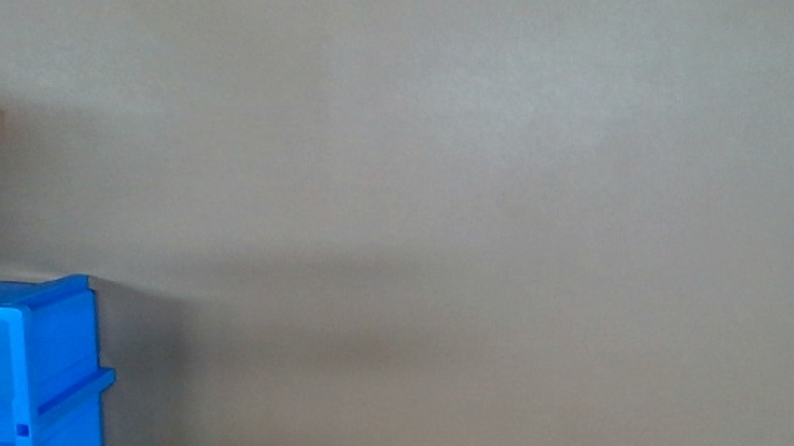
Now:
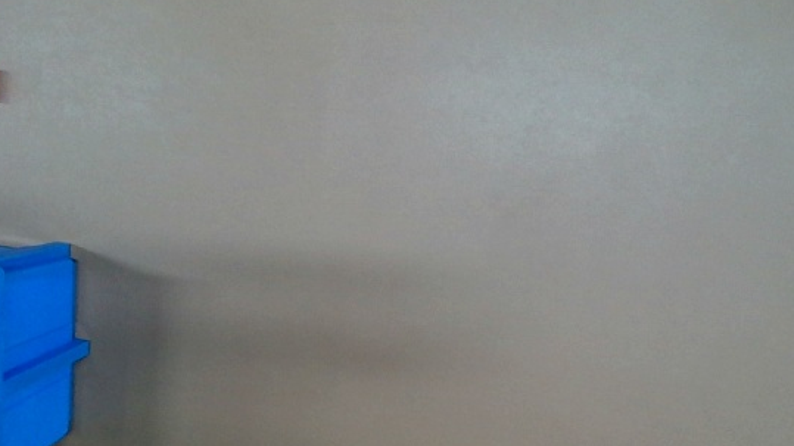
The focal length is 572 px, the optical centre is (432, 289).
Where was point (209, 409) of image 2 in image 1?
[238, 426]
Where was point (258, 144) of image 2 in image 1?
[265, 162]
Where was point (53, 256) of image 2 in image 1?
[73, 289]
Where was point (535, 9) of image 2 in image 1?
[528, 7]
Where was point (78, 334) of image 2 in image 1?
[103, 363]
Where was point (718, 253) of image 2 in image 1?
[726, 233]
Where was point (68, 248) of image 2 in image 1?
[86, 279]
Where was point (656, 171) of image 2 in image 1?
[659, 157]
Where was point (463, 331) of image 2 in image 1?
[481, 330]
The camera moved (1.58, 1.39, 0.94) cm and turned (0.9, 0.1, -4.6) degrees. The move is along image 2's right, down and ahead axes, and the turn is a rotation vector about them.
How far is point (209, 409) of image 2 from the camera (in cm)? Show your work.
In image 1: (238, 426)
Lens distortion: small
Without the rotation = (238, 426) rotated by (-0.9, -0.1, 4.6) degrees = (225, 419)
Shift in x = 225 - 209 = 16 px
Pixels from centre = 225 - 432 = -207 px
Depth = (focal length × move right - pixels from centre × move ahead) / shift = (572 × 1.58 - (-207) × 0.94) / 16 = (903.76 - (-194.58)) / 16 = 1098.34 / 16 = 68.6 cm
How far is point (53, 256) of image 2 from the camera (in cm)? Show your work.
In image 1: (73, 289)
Lens distortion: small
Without the rotation = (73, 289) rotated by (-0.9, -0.1, 4.6) degrees = (73, 269)
Shift in x = 73 - 53 = 20 px
Pixels from centre = 73 - 432 = -359 px
Depth = (focal length × move right - pixels from centre × move ahead) / shift = (572 × 1.58 - (-359) × 0.94) / 20 = (903.76 - (-337.46)) / 20 = 1241.22 / 20 = 62.1 cm
